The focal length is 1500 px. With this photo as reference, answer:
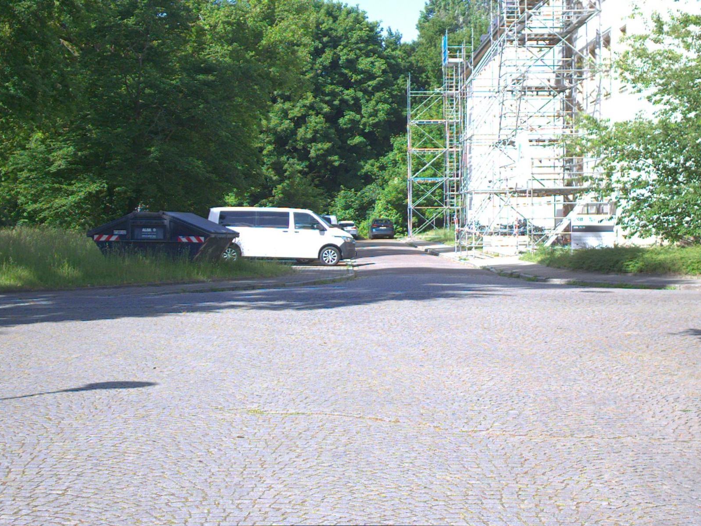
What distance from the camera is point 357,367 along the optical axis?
47.2ft

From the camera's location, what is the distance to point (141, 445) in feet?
32.1

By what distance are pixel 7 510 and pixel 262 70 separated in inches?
2423

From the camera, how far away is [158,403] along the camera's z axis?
11.9 meters

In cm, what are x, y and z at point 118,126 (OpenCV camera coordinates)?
(-1007, -592, 6522)

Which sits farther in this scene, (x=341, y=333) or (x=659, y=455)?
(x=341, y=333)

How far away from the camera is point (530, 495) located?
8.14 metres

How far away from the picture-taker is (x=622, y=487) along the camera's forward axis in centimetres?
833

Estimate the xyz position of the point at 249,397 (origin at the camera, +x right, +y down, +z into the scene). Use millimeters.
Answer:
(-817, 1084, 12175)

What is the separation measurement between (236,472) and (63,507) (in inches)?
49.7

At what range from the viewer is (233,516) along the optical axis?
7.62 meters

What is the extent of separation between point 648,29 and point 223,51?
108 feet

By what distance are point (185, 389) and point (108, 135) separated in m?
56.5

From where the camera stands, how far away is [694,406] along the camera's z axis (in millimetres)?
11819

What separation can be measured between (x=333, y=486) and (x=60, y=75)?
1788 inches

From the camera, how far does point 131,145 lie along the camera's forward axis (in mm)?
64878

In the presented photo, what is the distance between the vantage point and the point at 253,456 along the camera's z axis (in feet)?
30.6

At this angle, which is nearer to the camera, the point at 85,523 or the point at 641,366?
the point at 85,523

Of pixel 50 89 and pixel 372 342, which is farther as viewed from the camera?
pixel 50 89

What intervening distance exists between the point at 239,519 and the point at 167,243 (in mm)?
29668

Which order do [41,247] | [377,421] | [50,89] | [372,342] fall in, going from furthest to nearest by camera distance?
[50,89] > [41,247] > [372,342] > [377,421]

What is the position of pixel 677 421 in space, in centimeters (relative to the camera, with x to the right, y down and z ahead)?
(236, 113, 1086)

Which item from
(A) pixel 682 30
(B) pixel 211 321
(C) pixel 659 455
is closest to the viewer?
(C) pixel 659 455
